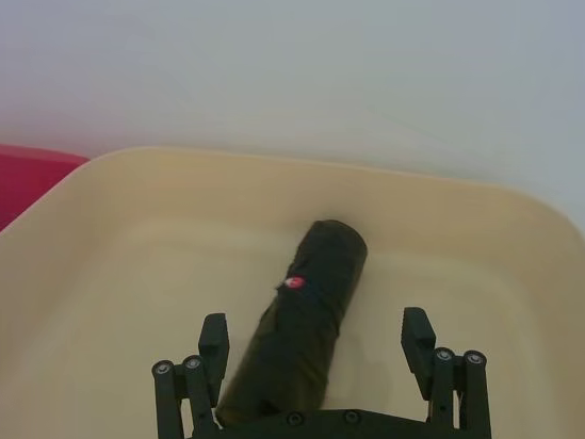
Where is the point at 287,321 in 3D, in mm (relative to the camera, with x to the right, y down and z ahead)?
(-3, 60, 247)

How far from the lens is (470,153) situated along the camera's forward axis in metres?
0.32

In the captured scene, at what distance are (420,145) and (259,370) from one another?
0.690 ft

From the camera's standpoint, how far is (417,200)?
1.039 feet

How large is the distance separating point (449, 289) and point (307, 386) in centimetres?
15.1

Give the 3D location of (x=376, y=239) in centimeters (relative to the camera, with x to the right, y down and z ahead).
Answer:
(6.8, 1.6, 34.0)

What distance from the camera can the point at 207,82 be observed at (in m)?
0.35

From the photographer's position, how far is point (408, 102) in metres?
0.31

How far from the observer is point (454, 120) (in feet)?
1.00

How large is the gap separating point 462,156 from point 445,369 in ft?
0.73

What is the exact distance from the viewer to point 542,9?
24.4 centimetres

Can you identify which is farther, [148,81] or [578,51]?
[148,81]

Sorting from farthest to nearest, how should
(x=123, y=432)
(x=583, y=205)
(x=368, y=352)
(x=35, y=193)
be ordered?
(x=35, y=193) → (x=583, y=205) → (x=368, y=352) → (x=123, y=432)

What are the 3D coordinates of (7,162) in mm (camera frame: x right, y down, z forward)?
(-239, -48, 352)

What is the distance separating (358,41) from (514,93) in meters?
0.11

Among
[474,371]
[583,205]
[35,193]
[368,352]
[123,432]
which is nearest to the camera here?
[474,371]

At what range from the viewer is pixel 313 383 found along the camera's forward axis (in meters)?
0.23

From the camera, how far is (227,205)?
0.35m

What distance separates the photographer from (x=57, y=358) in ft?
0.89

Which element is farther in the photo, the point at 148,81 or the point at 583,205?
the point at 148,81

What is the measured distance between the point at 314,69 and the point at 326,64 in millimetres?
10

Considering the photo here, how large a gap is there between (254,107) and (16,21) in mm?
224
